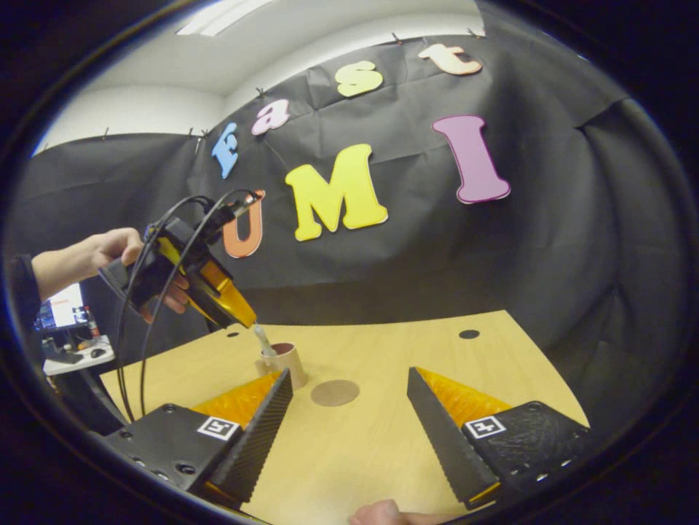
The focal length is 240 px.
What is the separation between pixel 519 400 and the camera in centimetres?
21.1

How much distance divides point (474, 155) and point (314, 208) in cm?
53.5

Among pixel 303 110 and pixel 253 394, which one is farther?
pixel 303 110

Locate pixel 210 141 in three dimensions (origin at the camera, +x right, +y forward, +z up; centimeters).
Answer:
(-87.5, 107.5, 86.8)

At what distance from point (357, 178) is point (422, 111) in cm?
33.9

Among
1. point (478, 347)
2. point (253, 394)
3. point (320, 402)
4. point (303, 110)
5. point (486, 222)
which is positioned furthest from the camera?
point (303, 110)

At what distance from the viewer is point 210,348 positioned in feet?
2.327

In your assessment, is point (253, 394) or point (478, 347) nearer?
point (253, 394)

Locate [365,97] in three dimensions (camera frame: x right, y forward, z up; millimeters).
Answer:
(54, 645, 688)

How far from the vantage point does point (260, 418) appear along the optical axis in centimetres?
8.0

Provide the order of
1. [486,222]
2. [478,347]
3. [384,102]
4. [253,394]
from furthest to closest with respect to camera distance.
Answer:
[384,102] > [486,222] > [478,347] > [253,394]

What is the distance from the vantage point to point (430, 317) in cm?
64.4

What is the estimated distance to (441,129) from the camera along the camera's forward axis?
20.62 inches

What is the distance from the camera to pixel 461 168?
1.689ft

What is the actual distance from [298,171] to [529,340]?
3.006 ft

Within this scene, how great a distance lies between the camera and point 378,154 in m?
0.638

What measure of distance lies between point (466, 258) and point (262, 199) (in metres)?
0.798

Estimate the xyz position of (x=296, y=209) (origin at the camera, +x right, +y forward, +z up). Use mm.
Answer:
(-189, 802, 216)

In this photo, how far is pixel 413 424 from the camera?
0.243 metres

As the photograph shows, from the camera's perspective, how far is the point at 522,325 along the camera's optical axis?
0.517 meters

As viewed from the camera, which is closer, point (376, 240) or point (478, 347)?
point (478, 347)

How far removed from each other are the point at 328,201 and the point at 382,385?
0.616m

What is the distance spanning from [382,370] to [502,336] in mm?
291
